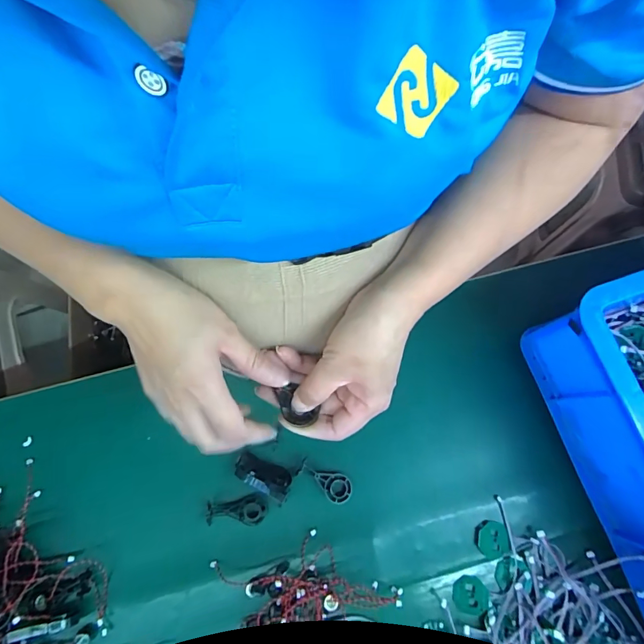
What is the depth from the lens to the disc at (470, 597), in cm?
44.5
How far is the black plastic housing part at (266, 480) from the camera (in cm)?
45.5
